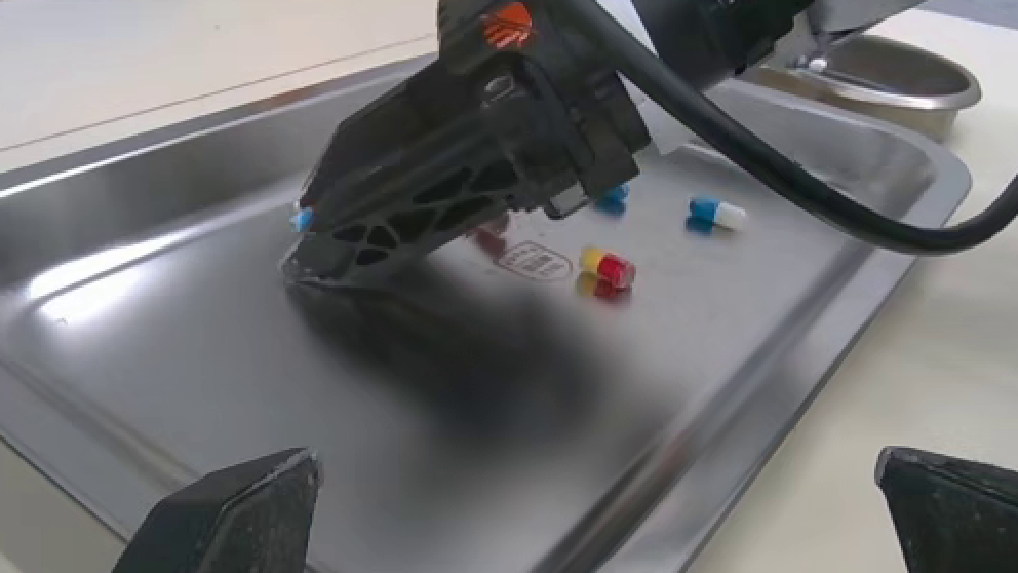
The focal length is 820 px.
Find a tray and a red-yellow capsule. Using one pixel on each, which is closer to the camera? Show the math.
Tray: at (534, 442), depth ≈ 18.6 cm
Red-yellow capsule: at (610, 268), depth ≈ 24.3 cm
Comparison: 18.6 < 24.3
Closer to the camera: tray
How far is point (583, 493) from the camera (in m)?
0.174
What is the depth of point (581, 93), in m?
0.183
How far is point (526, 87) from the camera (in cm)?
18.1
